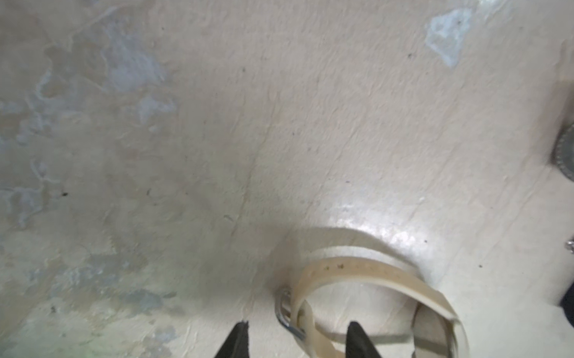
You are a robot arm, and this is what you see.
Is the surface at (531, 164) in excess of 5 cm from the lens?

Yep.

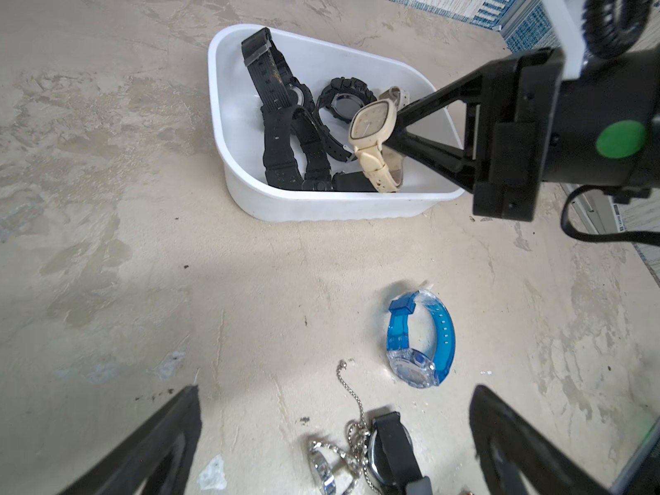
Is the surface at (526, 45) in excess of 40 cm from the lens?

Yep.

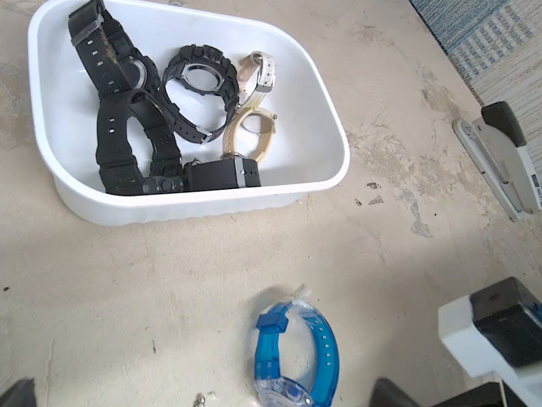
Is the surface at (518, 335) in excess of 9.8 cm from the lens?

Yep.

